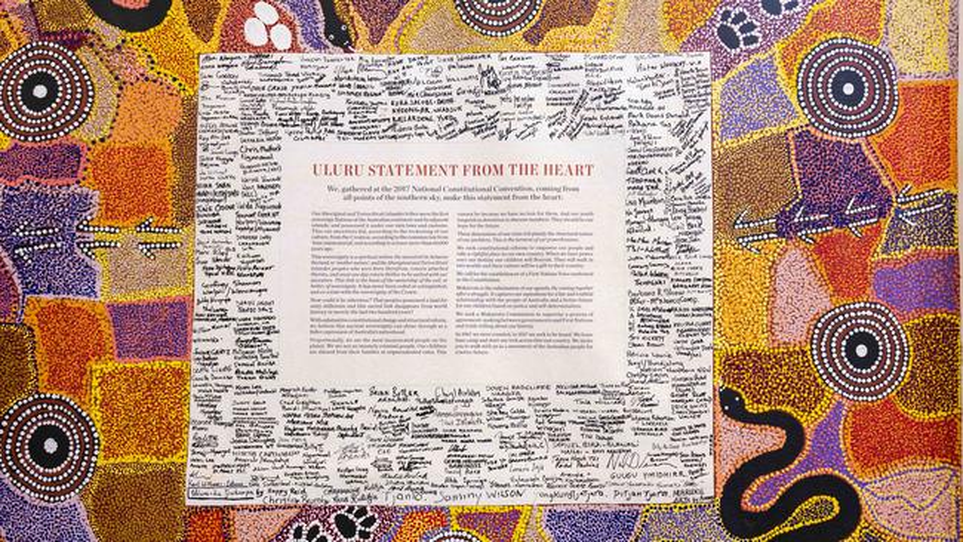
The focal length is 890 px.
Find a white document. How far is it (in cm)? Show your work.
Pixel: (454, 277)
Edges: (196, 290), (711, 268)
Size in the image = √((711 - 196)² + (290 - 268)²) = 515 px
Real size ≈ 85.0 cm
Depth = focal length · real size / size in the image = 890 · 85.0 / 515 = 146.9 cm
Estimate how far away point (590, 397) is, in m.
1.467
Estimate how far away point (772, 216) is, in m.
1.472
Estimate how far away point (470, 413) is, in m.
1.470
